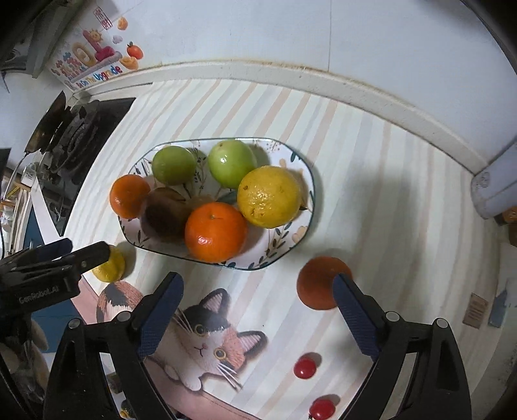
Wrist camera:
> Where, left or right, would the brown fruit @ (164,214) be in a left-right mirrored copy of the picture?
Right
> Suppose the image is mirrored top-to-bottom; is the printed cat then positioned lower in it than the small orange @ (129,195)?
No
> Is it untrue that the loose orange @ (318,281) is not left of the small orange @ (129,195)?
No
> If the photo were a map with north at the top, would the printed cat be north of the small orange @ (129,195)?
No
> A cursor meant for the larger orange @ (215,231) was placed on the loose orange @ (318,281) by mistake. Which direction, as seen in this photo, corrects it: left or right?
Left
